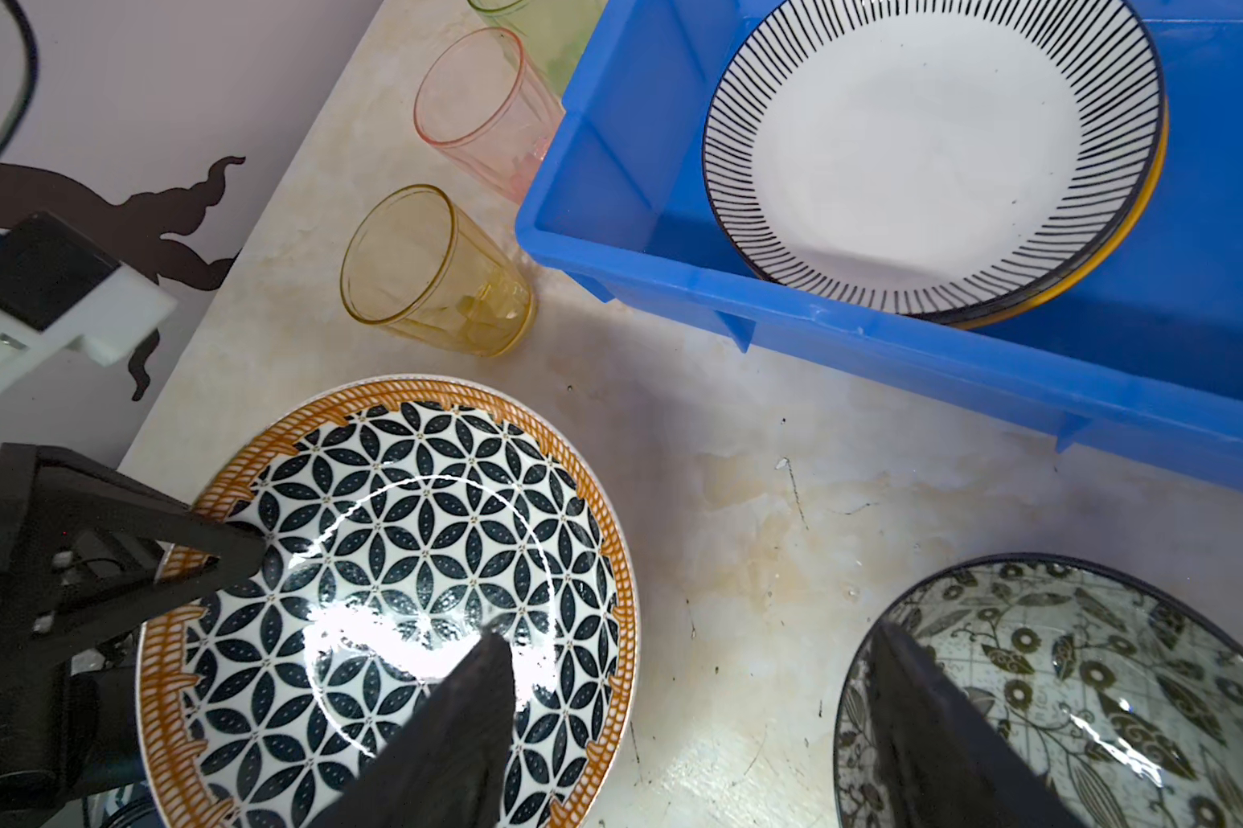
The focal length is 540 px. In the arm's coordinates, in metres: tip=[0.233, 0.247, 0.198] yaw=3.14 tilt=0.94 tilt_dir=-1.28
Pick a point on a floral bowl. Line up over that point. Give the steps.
Floral bowl: pixel (1108, 690)
Where the gripper would land: (829, 620)
Error right in the image ~ 0.092 m
Error up in the image ~ -0.018 m
Image right, in the arm's axes = (cos(yaw), sin(yaw)) = (cos(3.14), sin(3.14)) = (-1.000, 0.002)
Image up, in the arm's axes = (-sin(yaw), cos(yaw)) = (-0.002, -1.000)
Move = error right * image right + error up * image up = 0.092 * (-1.000, 0.002) + (-0.018) * (-0.002, -1.000) = (-0.092, 0.018) m
New position = tip + move = (0.233, 0.247) + (-0.092, 0.018) = (0.141, 0.265) m
Distance to move = sqrt((-0.092)**2 + 0.018**2) = 0.094 m
Already lined up (within 0.02 m)? 0.094 >= 0.02, so no
